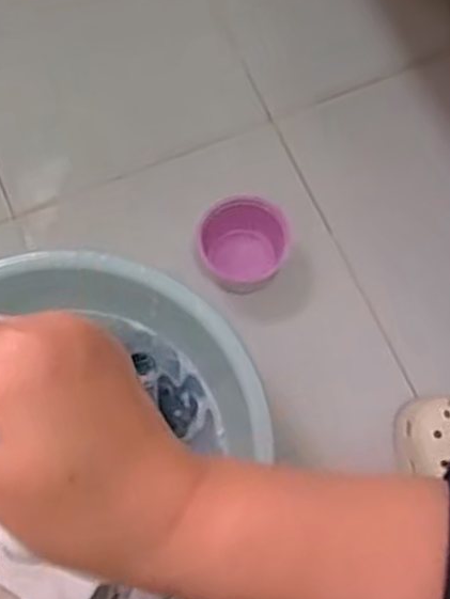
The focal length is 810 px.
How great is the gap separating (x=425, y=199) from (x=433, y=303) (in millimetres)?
114

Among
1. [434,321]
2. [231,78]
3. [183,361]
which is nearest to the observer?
[183,361]

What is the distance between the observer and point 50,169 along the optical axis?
0.879 meters

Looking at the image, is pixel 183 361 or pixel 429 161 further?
pixel 429 161

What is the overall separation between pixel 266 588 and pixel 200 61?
30.37 inches

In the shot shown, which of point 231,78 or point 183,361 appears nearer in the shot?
point 183,361

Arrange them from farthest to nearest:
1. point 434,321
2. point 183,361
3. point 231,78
point 231,78
point 434,321
point 183,361

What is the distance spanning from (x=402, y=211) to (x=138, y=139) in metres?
0.295

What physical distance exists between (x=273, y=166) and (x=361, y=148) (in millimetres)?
98

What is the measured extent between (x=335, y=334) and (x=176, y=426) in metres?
0.204

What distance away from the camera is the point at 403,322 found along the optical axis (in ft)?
2.706

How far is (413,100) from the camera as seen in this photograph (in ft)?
2.984

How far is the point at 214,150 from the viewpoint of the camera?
88.5 centimetres

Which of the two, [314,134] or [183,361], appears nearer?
[183,361]

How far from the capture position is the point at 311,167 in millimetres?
874

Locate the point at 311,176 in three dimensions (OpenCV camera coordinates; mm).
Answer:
(92, -130, 870)

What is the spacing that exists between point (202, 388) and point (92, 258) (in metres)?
0.154

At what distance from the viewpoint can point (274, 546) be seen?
0.247 metres

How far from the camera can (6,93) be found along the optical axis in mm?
907

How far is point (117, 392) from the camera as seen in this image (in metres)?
0.265

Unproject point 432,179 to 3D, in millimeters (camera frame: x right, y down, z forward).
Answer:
(218, -126, 865)

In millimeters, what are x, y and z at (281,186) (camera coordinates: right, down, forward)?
(60, -120, 865)

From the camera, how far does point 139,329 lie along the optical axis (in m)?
0.755
